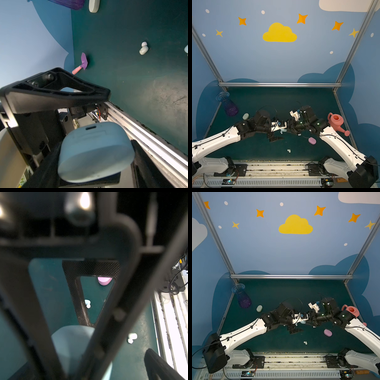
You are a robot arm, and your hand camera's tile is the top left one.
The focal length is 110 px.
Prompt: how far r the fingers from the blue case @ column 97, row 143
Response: I estimate 29mm.

